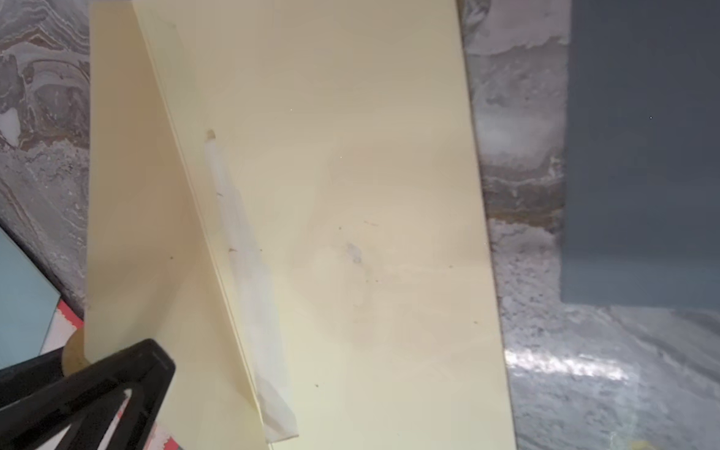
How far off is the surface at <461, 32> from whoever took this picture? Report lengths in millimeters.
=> roughly 127 millimeters
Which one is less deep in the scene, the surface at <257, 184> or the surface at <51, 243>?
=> the surface at <257, 184>
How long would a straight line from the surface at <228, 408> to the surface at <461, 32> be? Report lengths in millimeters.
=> roughly 163 millimeters
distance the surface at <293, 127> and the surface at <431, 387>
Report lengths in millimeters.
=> roughly 105 millimeters
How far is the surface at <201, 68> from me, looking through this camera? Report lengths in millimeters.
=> roughly 152 millimeters
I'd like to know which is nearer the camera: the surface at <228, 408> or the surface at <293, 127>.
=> the surface at <293, 127>
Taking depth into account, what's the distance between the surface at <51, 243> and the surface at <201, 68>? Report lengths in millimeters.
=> roughly 139 millimeters
